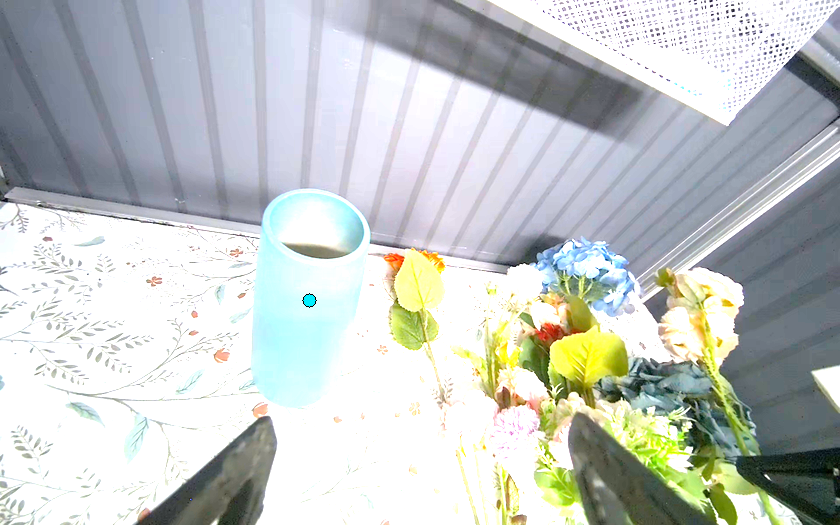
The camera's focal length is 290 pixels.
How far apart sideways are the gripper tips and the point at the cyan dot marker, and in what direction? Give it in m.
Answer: Left 0.075 m
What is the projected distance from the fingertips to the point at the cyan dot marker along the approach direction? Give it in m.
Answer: 0.111 m
